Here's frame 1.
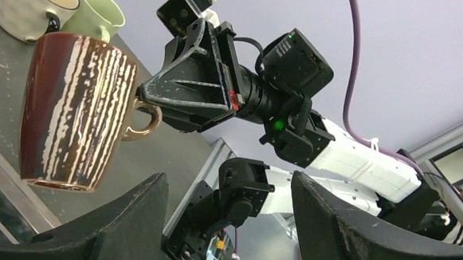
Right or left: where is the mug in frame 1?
left
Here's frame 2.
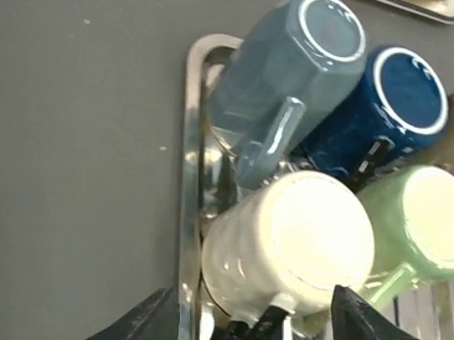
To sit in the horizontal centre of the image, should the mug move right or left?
left
